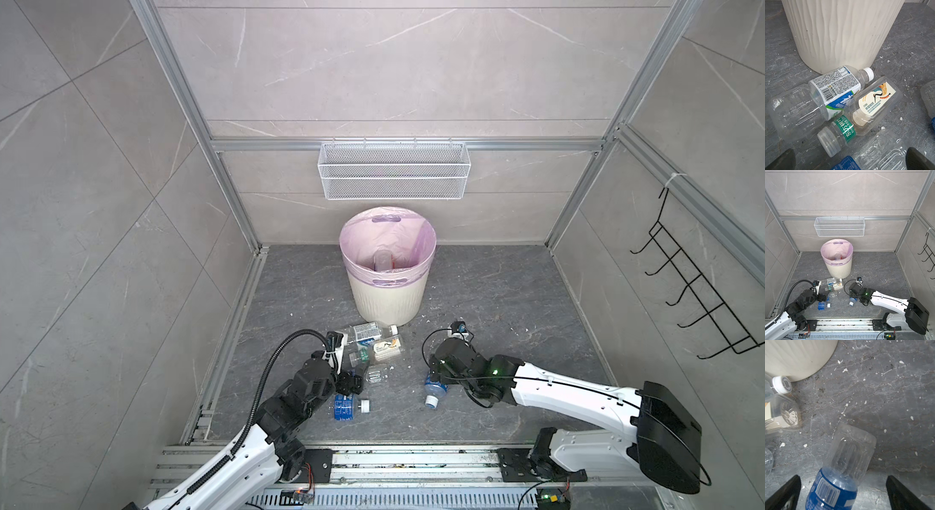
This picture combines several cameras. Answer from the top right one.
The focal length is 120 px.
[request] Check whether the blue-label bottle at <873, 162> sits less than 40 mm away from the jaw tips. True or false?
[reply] false
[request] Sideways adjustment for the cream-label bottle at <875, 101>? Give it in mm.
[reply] 44 mm right
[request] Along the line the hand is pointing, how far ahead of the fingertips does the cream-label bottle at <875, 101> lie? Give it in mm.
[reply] around 106 mm
